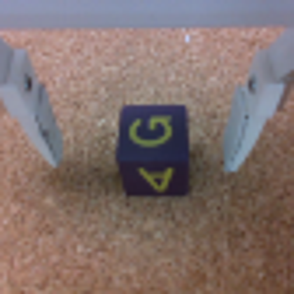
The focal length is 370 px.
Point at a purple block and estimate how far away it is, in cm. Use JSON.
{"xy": [152, 152], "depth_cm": 17.2}
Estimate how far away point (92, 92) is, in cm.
25.6
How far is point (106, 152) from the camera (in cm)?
22.9
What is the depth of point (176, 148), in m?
0.171
